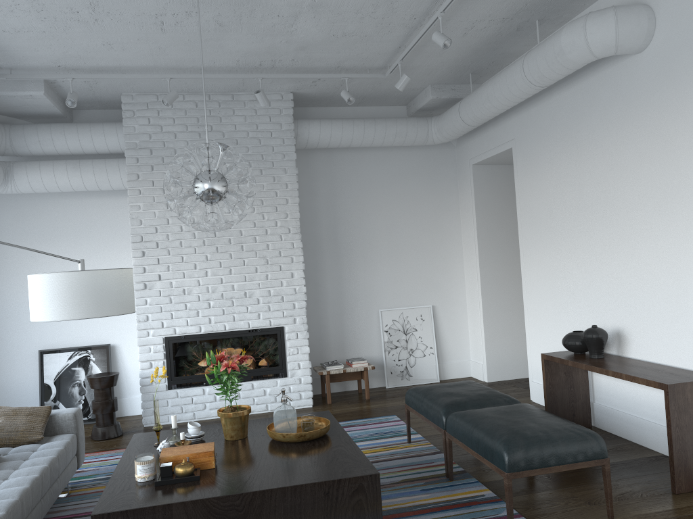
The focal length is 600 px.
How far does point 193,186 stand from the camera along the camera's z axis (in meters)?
3.62

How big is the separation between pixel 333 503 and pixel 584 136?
11.1 ft

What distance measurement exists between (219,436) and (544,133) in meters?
3.65

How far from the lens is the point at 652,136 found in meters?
3.95

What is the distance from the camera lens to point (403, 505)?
3453mm

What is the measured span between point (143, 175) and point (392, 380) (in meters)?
3.45

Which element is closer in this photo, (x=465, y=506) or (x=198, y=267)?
(x=465, y=506)

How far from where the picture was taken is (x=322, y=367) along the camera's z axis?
6457 millimetres

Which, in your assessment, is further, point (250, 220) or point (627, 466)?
point (250, 220)

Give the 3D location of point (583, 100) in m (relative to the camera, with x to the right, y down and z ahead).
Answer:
(1.83, -1.23, 4.64)

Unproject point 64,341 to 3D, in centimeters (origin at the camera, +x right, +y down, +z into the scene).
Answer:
(-290, 84, 616)

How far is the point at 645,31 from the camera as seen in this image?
152 inches

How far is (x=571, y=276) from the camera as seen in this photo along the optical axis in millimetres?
4958

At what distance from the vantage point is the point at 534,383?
563cm

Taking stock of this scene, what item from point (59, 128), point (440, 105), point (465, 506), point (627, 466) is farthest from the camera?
point (440, 105)

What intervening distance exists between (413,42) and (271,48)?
116 centimetres

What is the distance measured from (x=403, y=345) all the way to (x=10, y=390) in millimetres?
4125

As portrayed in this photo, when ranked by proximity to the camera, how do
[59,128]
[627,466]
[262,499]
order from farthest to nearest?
[59,128] > [627,466] > [262,499]

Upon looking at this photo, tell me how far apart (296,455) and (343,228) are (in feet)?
12.6

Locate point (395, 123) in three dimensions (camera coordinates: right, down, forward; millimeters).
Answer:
(529, -1471, 6474)

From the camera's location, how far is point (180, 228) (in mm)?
5858

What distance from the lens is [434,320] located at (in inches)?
276

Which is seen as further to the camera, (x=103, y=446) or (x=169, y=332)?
(x=169, y=332)
